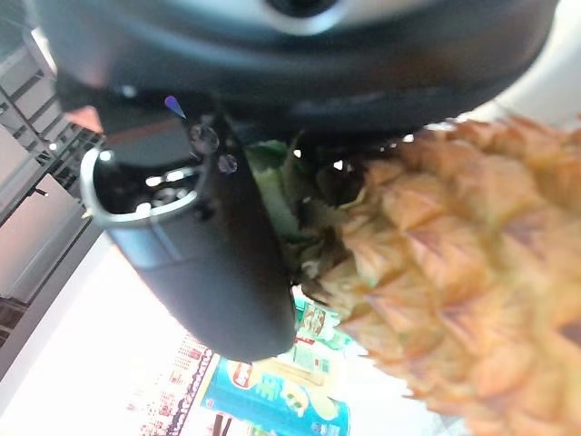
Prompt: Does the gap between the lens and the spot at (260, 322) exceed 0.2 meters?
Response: No.

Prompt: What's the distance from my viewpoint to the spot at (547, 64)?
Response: ~0.302 meters.

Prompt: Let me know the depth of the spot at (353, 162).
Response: ~0.085 meters.

